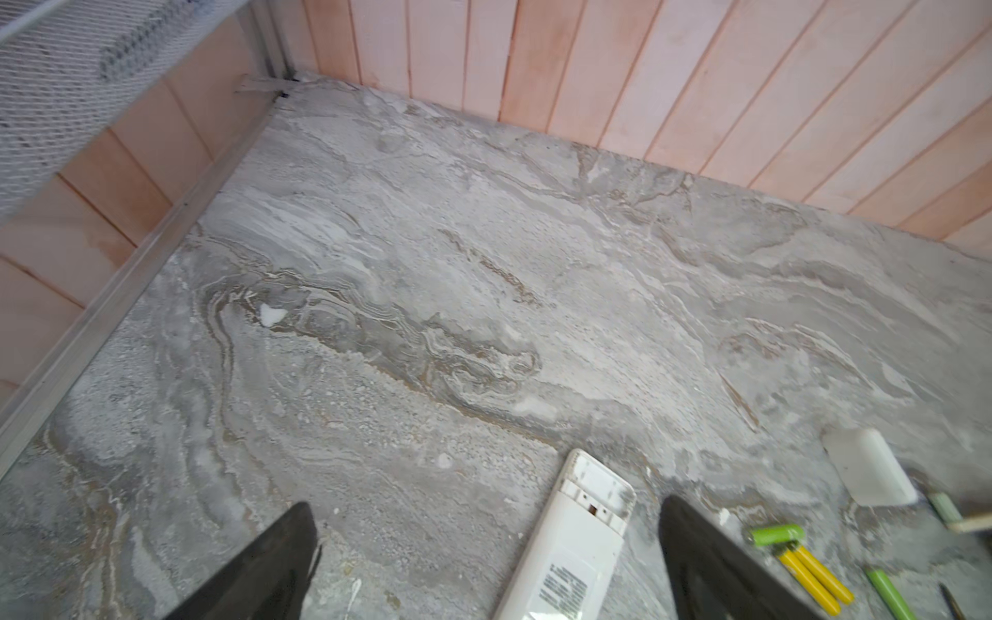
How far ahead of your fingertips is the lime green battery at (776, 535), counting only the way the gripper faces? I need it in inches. 3.9
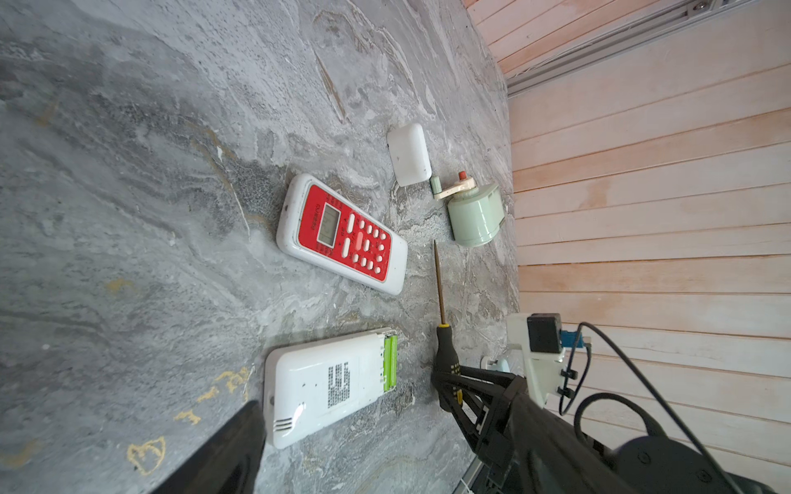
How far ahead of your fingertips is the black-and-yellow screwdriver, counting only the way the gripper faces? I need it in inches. 6.9
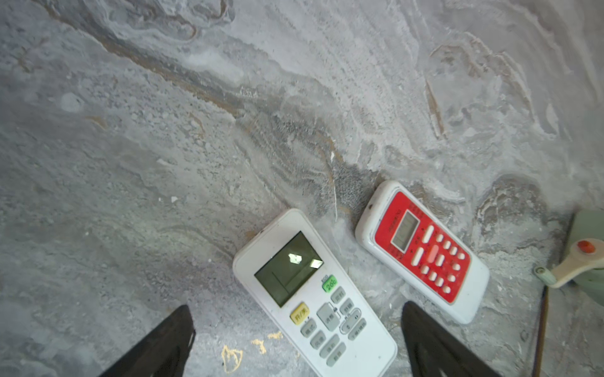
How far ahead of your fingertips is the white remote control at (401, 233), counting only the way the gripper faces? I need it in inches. 2.7
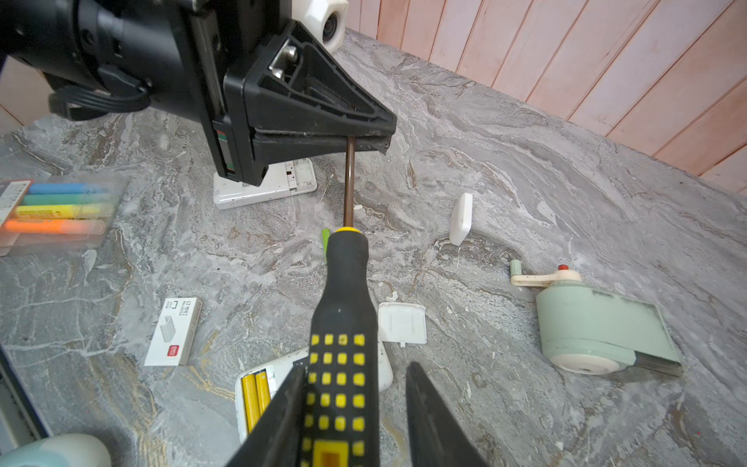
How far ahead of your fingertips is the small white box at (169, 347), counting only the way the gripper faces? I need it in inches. 4.2
